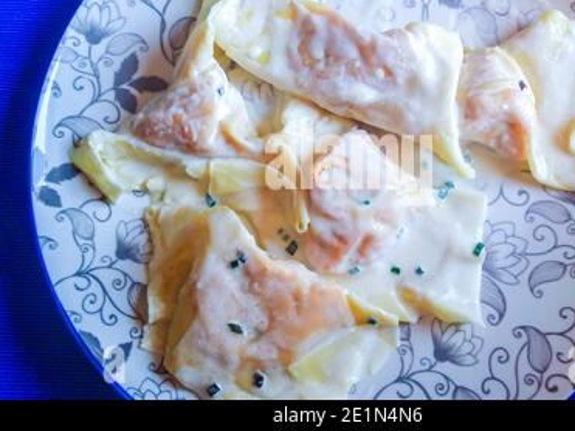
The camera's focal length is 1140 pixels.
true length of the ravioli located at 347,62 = 10.0 centimeters
